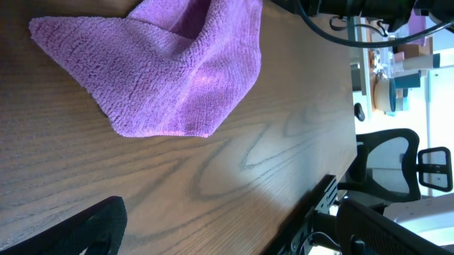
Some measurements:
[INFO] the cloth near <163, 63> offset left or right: 0.06 meters left
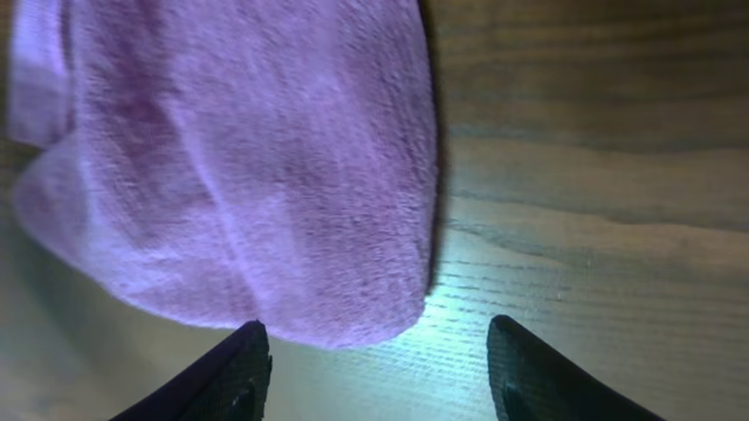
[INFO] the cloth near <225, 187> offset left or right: 0.07 meters left
